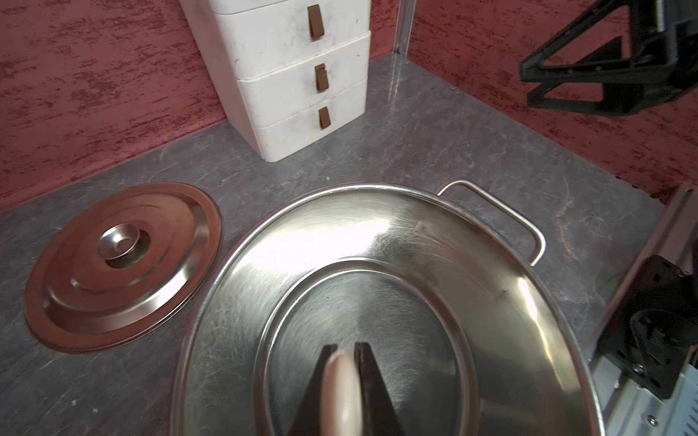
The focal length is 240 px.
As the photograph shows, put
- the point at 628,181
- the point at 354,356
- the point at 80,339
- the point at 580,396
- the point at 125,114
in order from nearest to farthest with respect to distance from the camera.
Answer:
the point at 354,356 → the point at 580,396 → the point at 80,339 → the point at 125,114 → the point at 628,181

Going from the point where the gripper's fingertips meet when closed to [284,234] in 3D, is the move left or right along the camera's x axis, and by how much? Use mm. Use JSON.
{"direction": "left", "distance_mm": 59}

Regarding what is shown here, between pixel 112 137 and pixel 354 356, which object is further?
pixel 112 137

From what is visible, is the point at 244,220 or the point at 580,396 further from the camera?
the point at 244,220

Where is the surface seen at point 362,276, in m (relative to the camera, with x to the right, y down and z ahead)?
(0.024, 0.083, 0.356)

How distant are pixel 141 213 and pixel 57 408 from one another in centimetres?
24.3

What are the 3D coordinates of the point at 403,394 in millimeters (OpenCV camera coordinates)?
(66, 194, 284)

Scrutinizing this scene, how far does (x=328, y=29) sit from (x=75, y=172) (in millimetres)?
536

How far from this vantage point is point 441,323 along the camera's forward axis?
324mm

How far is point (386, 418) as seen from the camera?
0.060 metres

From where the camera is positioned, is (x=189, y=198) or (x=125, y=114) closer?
(x=189, y=198)

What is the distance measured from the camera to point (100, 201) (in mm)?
428

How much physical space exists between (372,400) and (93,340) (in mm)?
416

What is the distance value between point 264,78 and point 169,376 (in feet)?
1.294

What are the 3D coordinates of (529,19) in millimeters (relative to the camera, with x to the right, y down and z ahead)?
(396, -398, 529)

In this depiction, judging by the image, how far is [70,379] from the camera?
0.290 meters

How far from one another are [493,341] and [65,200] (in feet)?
2.258

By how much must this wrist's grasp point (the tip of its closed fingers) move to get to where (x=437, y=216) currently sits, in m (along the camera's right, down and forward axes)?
(0.088, -0.050, 0.142)

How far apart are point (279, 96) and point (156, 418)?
1.413 ft

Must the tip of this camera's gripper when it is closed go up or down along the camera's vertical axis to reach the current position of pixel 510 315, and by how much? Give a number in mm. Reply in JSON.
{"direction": "down", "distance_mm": 33}

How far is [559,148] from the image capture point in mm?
523

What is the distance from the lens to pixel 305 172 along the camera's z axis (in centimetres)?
47.5

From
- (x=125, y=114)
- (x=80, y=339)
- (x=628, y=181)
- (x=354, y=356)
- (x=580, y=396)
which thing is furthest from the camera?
(x=628, y=181)

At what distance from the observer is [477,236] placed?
220 millimetres

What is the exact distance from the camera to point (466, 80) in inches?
27.38

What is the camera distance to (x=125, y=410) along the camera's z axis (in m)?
0.276

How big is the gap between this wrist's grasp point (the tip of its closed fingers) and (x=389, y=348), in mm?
245
